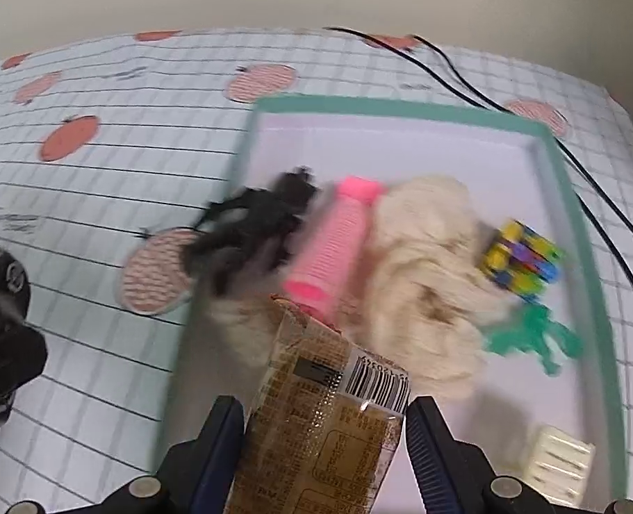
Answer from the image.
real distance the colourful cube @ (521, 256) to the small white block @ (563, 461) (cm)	11.4
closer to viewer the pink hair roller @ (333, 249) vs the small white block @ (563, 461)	small white block
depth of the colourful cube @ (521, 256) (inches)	8.5
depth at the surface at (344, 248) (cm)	20.2
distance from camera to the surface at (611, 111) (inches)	14.1
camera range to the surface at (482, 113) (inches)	11.8
